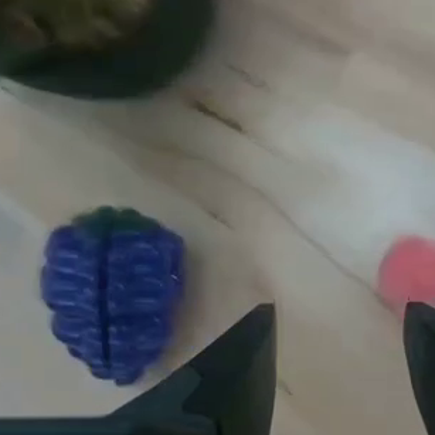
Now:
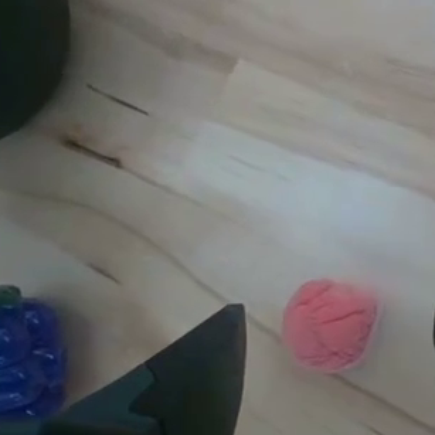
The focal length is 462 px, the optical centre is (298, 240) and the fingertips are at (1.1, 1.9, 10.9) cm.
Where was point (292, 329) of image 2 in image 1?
[384, 279]
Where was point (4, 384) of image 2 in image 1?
[148, 291]
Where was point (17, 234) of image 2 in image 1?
[145, 178]
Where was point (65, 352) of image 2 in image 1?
[183, 279]
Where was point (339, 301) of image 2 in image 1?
[424, 259]
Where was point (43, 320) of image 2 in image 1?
[176, 247]
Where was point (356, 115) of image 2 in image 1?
out of view
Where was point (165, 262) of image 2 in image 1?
[274, 214]
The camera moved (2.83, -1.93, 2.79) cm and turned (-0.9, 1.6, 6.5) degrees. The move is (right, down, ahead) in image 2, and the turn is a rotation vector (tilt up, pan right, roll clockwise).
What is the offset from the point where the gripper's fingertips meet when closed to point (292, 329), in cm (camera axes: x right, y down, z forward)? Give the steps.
Match in image 1: (384, 279)
Lens distortion: small
Without the rotation = (384, 279) rotated by (0.9, -1.6, -6.5) degrees = (374, 262)
Shift in x = 374 - 292 = 82 px
Pixels from centre = 374 - 298 = 76 px
Depth = (focal length * move right - pixels from centre * move ahead) / shift = (462 * 2.83 - 76 * 2.79) / 82 = (1307.46 - 212.04) / 82 = 1095.42 / 82 = 13.4 cm
Right of the camera = (x - centre x) * depth / focal length = (292 - 298) * 13.4 / 462 = -0.2 cm
Down from the camera = (y - centre y) * depth / focal length = (329 - 240) * 13.4 / 462 = 2.6 cm
Offset = (right, down, depth) - fingertips = (-0.2, 2.6, 13.4) - (1.1, 1.9, 10.9) = (-1.3, 0.7, 2.5) cm
Would closing now pinch that exact spot? no
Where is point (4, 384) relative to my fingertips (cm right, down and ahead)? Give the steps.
Match in image 1: (148, 291)
Lens distortion: small
Without the rotation = (148, 291) rotated by (0.9, -1.6, -6.5) degrees = (140, 302)
Shift in x = 140 - 4 = 136 px
Pixels from centre = 140 - 298 = -158 px
Depth = (focal length * move right - pixels from centre * move ahead) / shift = (462 * 2.83 - (-158) * 2.79) / 136 = (1307.46 - (-440.82)) / 136 = 1748.28 / 136 = 12.9 cm
Right of the camera = (x - centre x) * depth / focal length = (4 - 298) * 12.9 / 462 = -8.2 cm
Down from the camera = (y - centre y) * depth / focal length = (384 - 240) * 12.9 / 462 = 4.0 cm
Offset = (right, down, depth) - fingertips = (-8.2, 4.0, 12.9) - (1.1, 1.9, 10.9) = (-9.3, 2.1, 2.0) cm
Would closing now pinch that exact spot? no
